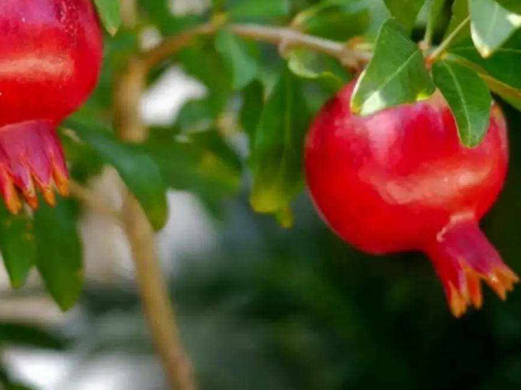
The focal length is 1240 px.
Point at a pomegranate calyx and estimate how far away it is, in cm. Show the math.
Position in the image: (26, 163)
Edge pixels: (10, 124), (50, 205)
Apparent span = sqrt((50 - 10)^2 + (205 - 124)^2) = 90 px
Real span: about 2.7 cm
Depth = focal length * real span / apparent span = 1240 * 2.7 / 90 = 37.2 cm
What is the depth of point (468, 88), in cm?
37.8
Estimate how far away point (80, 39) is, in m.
0.370
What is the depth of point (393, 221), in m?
0.384
